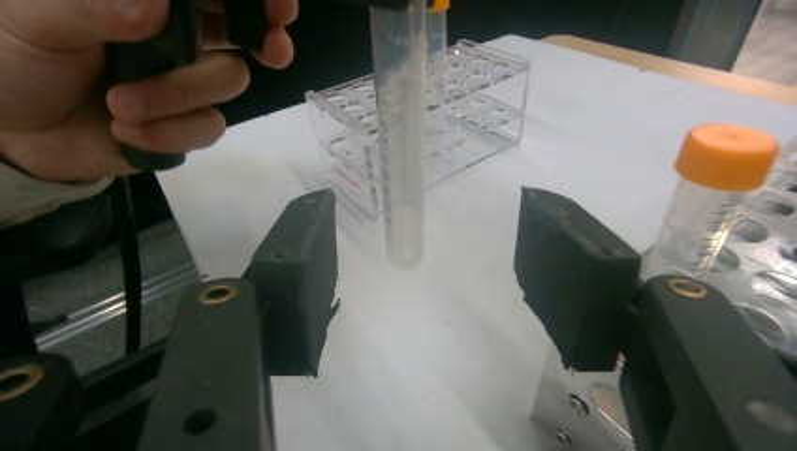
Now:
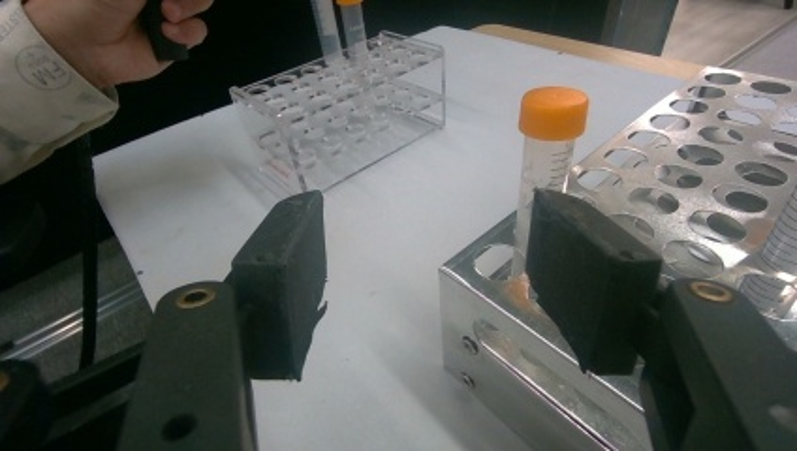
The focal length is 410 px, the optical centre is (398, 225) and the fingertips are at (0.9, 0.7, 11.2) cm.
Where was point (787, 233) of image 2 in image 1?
out of view
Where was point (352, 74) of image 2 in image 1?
[431, 84]
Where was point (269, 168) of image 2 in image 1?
[336, 175]
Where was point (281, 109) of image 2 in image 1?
[358, 118]
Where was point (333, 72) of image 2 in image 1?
[412, 81]
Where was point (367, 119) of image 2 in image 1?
[442, 132]
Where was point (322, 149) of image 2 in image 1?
[395, 161]
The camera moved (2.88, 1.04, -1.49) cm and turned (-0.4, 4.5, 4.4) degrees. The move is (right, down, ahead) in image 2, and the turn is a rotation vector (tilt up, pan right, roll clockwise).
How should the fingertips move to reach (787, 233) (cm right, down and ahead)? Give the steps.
Match in image 1: out of view, so can't triangulate
Depth by eye ≈ 13.2 cm
Right of the camera ≈ 12.7 cm
Down from the camera ≈ 0.3 cm
Offset = (right, down, depth) - fingertips = (12.7, 0.3, 13.2) - (0.9, 0.7, 11.2) = (11.8, -0.4, 2.0) cm
Is that point where the fingertips would close? no
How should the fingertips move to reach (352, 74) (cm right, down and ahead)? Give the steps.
Match in image 1: (431, 84)
Lens distortion: small
With the camera's turn undone = (431, 84) rotated by (0.4, -4.5, -4.4) degrees = (388, 80)
Disparity in x = 388 - 352 = 36 px
Pixels from centre = 388 - 398 = -10 px
Depth = (focal length * move right - pixels from centre * move ahead) / disparity = (410 * 2.88 - (-10) * (-1.49)) / 36 = (1180.8 - 14.9) / 36 = 1165.9 / 36 = 32.4 cm
Right of the camera = (x - centre x) * depth / focal length = (352 - 398) * 32.4 / 410 = -3.6 cm
Down from the camera = (y - centre y) * depth / focal length = (74 - 225) * 32.4 / 410 = -11.9 cm
Offset = (right, down, depth) - fingertips = (-3.6, -11.9, 32.4) - (0.9, 0.7, 11.2) = (-4.5, -12.6, 21.2) cm
Is that point where the fingertips would close? no
